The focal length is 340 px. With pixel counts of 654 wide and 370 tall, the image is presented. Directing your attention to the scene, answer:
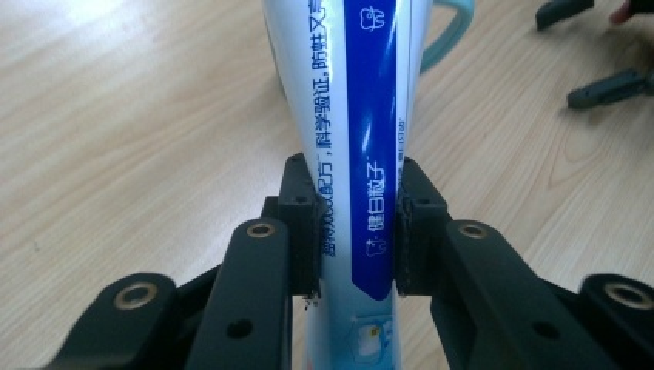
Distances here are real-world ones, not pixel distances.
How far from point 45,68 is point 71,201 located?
107 mm

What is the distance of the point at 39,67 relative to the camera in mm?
236

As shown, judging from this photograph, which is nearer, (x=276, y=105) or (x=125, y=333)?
(x=125, y=333)

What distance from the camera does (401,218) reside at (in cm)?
8.6

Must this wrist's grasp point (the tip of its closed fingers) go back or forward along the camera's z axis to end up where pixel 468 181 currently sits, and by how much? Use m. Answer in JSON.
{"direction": "forward", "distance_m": 0.120}

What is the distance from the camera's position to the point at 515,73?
0.27 m

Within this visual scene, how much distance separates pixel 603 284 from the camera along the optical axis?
0.205 ft

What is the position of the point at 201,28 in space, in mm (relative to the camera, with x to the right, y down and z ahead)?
(-98, -123, 262)

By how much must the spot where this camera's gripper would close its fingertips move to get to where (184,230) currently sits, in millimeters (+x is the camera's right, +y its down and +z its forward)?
(-97, 22, 91)

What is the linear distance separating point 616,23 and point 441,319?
347 millimetres

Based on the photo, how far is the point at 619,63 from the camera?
28.8 centimetres

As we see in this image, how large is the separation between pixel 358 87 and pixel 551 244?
211 millimetres

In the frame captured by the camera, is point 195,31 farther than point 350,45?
Yes

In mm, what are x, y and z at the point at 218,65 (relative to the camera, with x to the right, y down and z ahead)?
(-80, -89, 250)

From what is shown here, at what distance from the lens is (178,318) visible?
0.206 feet

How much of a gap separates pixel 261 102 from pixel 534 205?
0.20 m

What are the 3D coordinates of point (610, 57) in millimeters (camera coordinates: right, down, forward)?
(250, -111, 290)

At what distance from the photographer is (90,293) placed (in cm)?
18.6

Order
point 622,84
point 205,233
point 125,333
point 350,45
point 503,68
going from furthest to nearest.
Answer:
1. point 503,68
2. point 622,84
3. point 205,233
4. point 350,45
5. point 125,333

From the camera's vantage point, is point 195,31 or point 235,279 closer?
point 235,279

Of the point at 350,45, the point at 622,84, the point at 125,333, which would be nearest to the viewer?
the point at 125,333

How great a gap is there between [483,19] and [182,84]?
0.852 ft

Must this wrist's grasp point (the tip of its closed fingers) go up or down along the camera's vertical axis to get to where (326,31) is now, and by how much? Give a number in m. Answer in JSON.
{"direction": "up", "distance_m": 0.041}

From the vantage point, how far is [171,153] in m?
0.22

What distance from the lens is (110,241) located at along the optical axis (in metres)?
0.20

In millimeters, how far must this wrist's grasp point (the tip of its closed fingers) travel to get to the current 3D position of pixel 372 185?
28

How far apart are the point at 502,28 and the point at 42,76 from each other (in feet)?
1.20
